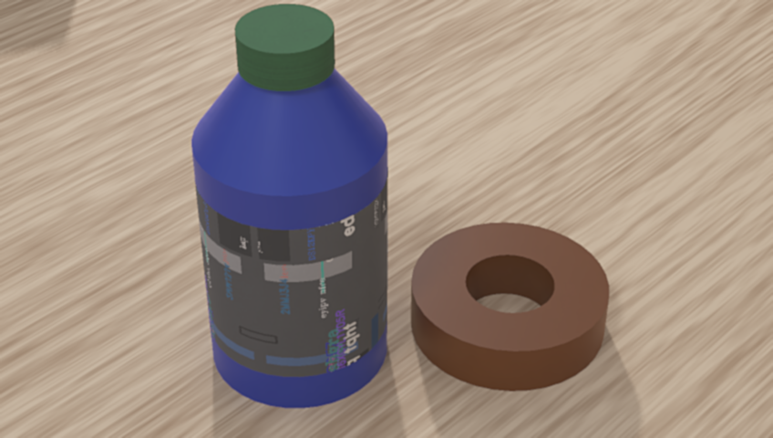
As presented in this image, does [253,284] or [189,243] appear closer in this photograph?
[253,284]

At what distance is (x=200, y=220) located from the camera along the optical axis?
1.447ft

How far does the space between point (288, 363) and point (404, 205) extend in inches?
4.84

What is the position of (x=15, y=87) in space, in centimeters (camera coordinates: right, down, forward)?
(-17.1, -6.0, 62.5)

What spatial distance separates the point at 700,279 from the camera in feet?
1.70

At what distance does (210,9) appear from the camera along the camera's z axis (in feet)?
2.24

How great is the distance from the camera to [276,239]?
0.42 metres

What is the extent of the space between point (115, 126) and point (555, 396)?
243 mm

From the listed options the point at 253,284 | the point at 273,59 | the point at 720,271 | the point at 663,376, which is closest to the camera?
the point at 273,59

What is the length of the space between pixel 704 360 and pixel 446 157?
15.2 centimetres

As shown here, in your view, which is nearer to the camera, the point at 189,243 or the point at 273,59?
the point at 273,59

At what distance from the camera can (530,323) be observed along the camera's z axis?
0.47 m

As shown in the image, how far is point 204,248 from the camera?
445 mm

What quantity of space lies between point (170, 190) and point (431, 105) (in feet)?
0.42

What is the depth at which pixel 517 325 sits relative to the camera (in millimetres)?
469

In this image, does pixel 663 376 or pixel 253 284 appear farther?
pixel 663 376

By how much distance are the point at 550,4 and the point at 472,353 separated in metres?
0.28

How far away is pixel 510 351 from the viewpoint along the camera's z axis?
0.46 metres

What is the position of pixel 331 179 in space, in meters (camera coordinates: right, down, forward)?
(-0.017, -0.012, 0.411)

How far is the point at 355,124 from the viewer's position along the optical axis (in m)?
0.42

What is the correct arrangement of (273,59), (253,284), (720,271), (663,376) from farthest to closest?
1. (720,271)
2. (663,376)
3. (253,284)
4. (273,59)

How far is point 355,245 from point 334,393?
0.202ft

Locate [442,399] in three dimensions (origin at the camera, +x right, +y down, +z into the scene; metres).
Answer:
(0.019, 0.062, 0.468)
